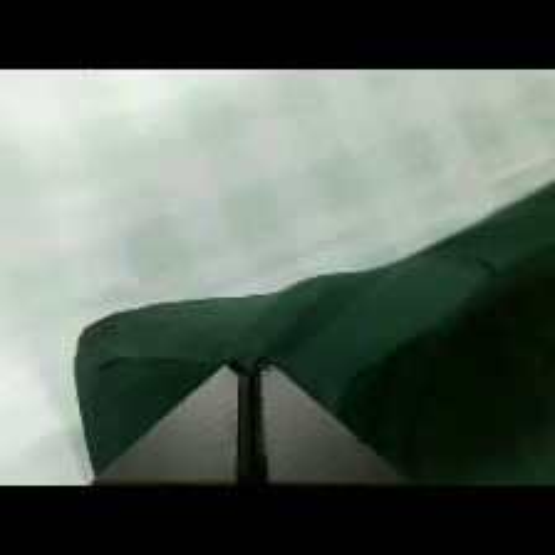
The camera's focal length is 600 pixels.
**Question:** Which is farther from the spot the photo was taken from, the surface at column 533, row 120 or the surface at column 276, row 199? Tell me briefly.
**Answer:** I'd go with the surface at column 533, row 120.

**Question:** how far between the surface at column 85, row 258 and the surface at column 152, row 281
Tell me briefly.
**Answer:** Close to 4.5 centimeters.

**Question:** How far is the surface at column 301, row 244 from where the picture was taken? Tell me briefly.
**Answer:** The depth is 43.9 centimeters.

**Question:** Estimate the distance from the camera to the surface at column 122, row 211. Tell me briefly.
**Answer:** The surface at column 122, row 211 sits about 40.0 centimeters away.

